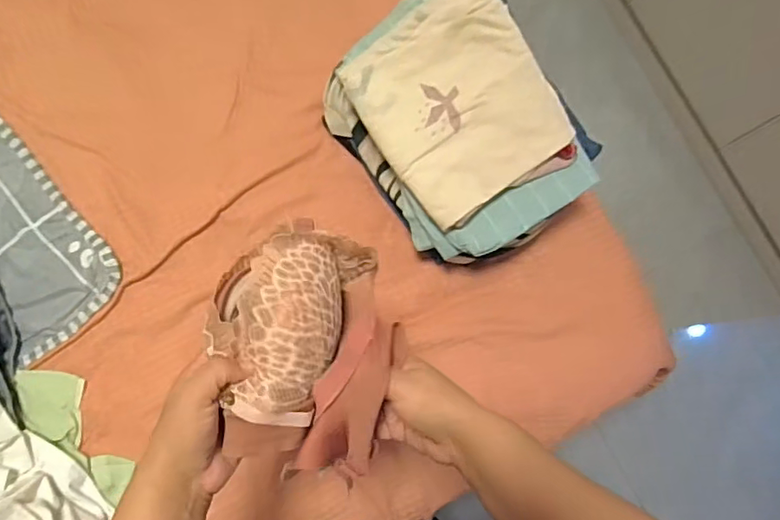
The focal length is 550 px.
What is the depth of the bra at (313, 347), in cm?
41.7
